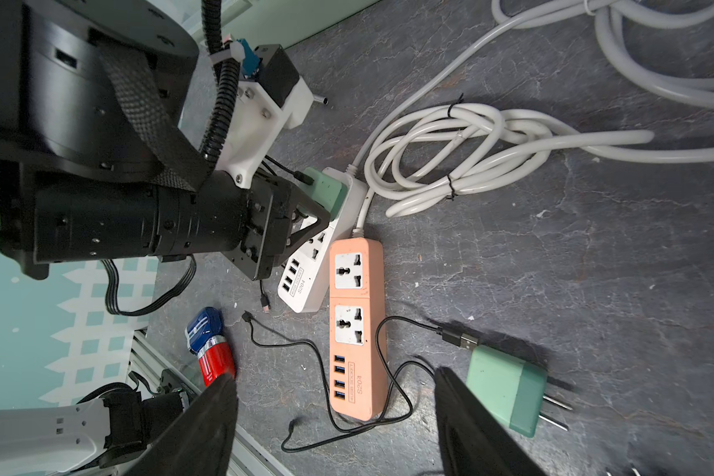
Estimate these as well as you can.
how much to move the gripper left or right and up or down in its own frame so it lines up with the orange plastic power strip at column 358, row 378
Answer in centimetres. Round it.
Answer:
Right: 2 centimetres, down: 14 centimetres
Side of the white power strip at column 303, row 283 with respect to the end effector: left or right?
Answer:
Left
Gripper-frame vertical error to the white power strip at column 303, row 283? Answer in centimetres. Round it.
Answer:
Down: 10 centimetres
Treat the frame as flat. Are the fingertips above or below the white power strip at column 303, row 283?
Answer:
Below
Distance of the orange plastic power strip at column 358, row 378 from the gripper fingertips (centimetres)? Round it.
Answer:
18 centimetres
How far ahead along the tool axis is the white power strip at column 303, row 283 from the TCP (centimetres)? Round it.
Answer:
20 centimetres
